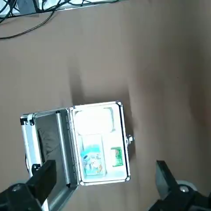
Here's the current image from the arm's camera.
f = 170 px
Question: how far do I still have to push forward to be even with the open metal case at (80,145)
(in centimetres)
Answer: I'd say 37.7 centimetres.

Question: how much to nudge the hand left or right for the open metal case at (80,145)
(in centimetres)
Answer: Probably 11.3 centimetres to the left.

